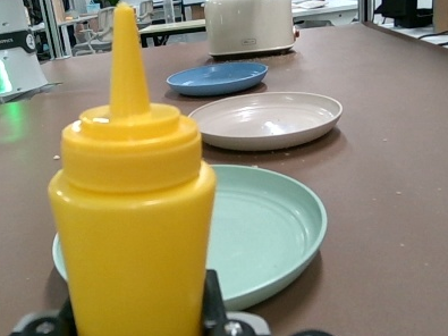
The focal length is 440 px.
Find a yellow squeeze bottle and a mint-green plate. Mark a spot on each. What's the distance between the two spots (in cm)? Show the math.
Yellow squeeze bottle: at (134, 189), depth ≈ 9.9 cm
Mint-green plate: at (270, 220), depth ≈ 34.4 cm
Difference across the image ≈ 9.8 cm
Depth difference = 34.4 - 9.9 = 24.5 cm
Straight-line distance = sqrt(difference across the image^2 + depth difference^2) = sqrt(9.8^2 + 24.5^2) = 26.4 cm
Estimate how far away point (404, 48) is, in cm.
100.1
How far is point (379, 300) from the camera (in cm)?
25.5
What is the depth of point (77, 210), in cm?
9.9
